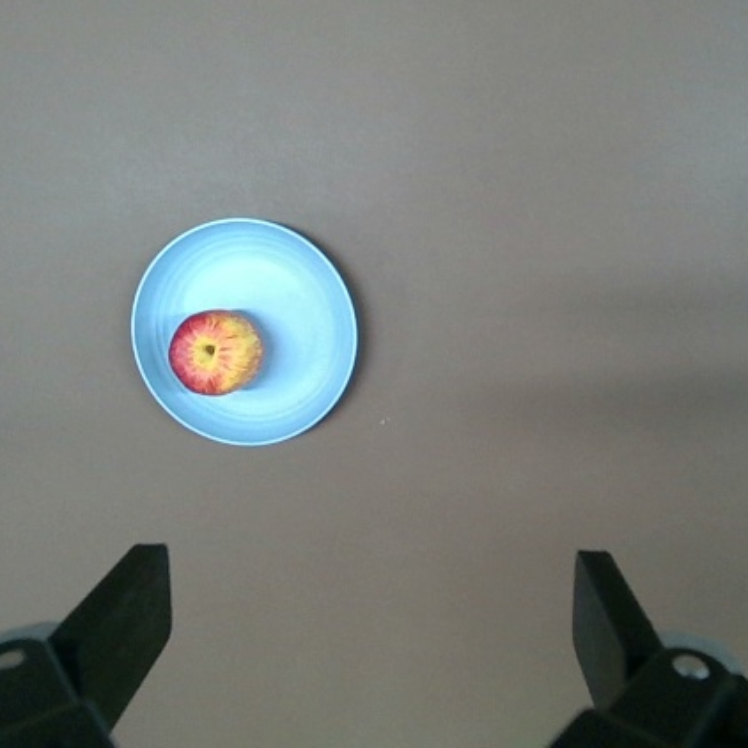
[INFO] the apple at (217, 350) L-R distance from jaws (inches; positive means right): -6.0
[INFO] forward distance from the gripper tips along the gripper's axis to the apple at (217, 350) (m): 0.399
